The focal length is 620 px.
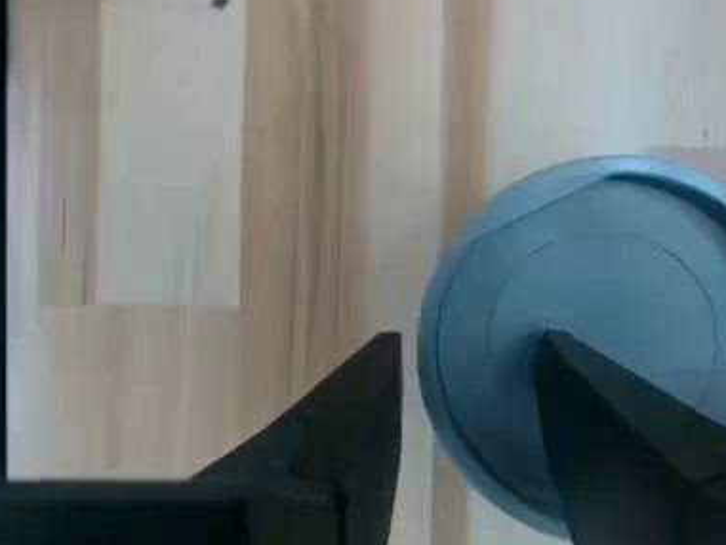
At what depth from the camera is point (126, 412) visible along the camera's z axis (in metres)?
0.142

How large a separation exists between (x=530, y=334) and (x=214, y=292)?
0.230ft

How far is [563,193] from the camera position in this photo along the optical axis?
9.8cm

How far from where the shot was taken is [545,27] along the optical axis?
0.125 m

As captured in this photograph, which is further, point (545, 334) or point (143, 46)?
point (143, 46)

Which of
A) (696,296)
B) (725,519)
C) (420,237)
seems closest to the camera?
(725,519)

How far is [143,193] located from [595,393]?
10.3 cm

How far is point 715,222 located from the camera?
0.318 ft

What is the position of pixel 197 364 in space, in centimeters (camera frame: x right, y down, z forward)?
(-3.6, 2.0, 13.9)

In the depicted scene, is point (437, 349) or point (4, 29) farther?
point (4, 29)

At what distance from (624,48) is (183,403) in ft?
0.399

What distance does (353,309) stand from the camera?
0.440 feet

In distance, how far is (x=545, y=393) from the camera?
96 millimetres

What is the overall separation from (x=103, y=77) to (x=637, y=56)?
0.114 metres

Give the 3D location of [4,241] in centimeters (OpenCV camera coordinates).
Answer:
(-8.0, -0.7, 14.3)

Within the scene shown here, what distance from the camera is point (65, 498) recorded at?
0.036m

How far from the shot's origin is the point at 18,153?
140 mm

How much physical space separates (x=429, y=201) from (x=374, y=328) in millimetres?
30

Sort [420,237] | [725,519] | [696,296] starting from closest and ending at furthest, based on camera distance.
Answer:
1. [725,519]
2. [696,296]
3. [420,237]

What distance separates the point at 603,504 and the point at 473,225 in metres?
0.046

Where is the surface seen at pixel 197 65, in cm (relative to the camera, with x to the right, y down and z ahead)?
(-3.5, -4.5, 13.4)

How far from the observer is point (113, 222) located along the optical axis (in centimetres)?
13.9

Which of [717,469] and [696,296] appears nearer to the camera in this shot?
[717,469]
